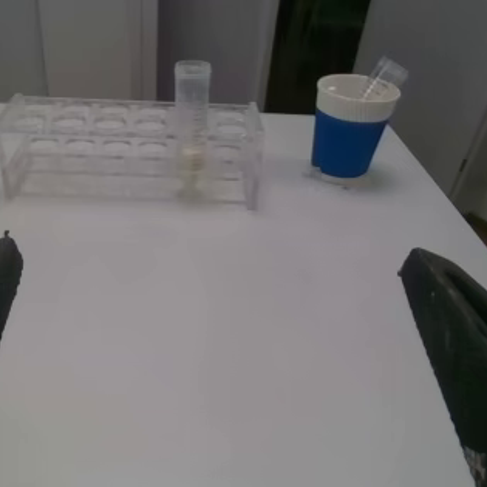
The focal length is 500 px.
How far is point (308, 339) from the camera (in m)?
0.346
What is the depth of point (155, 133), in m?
0.460
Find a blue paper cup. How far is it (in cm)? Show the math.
Location: (350, 119)
Edges: (351, 176), (359, 74)
Size in the image = √((359 - 351)² + (176 - 74)²) = 102 px
Actual size ≈ 10.3 cm
Depth = focal length · actual size / size in the image = 500 · 10.3 / 102 = 50.5 cm
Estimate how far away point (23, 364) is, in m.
0.323
